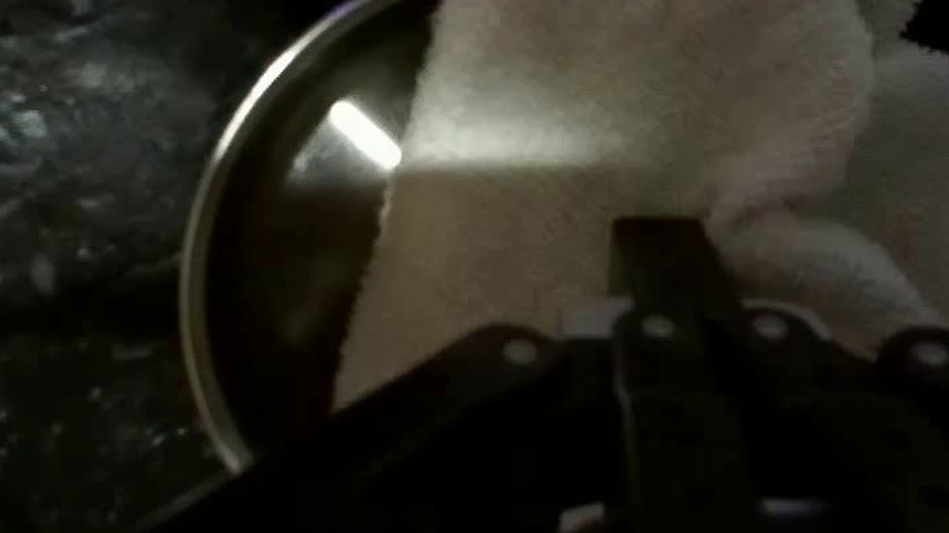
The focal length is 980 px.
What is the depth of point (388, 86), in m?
0.185
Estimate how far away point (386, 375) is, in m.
0.177
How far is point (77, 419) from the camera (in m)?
0.186
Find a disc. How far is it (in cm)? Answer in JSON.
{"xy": [280, 265], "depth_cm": 18.7}
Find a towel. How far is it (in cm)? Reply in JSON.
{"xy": [629, 24], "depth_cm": 15.7}
